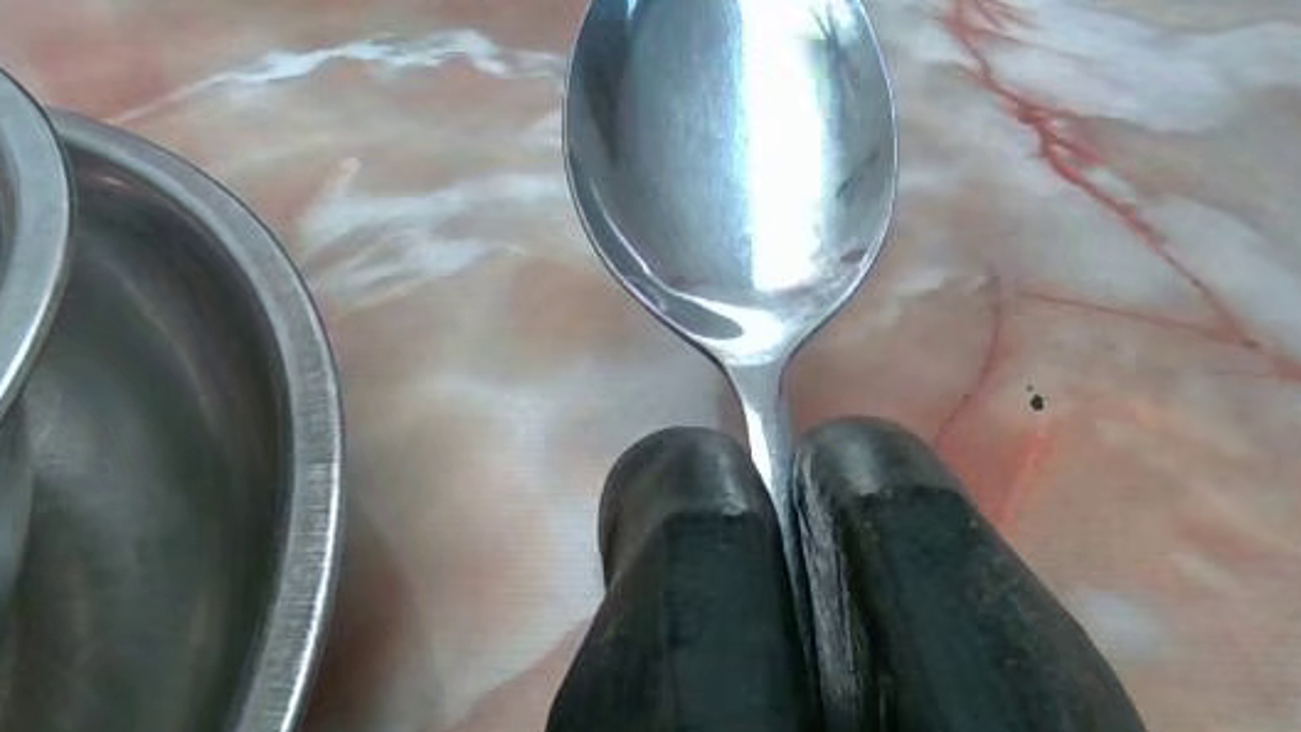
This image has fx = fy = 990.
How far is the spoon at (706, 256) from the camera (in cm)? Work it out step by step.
Physical size ~ 3.4 cm
Endpoints: (602, 256), (875, 256)
Apparent size = 875 - 602 = 273 px
Distance from the camera = focal length * physical size / apparent size = 990 * 3.4 / 273 = 12.3 cm
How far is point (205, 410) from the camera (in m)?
0.13
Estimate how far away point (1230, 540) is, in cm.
14.6
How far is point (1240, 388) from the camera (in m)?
0.17
